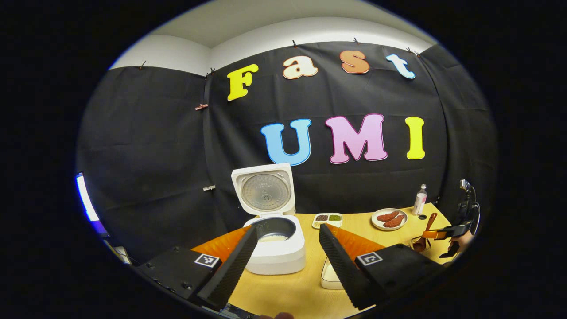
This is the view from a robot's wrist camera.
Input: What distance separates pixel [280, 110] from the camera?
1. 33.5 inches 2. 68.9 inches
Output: 1. 33.5 inches
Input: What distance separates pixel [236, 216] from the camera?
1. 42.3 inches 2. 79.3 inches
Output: 1. 42.3 inches
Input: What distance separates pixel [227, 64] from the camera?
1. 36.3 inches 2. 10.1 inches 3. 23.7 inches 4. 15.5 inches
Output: 1. 36.3 inches
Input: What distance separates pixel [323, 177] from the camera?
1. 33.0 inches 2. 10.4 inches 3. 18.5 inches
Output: 1. 33.0 inches
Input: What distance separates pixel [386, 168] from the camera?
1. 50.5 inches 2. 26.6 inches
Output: 2. 26.6 inches
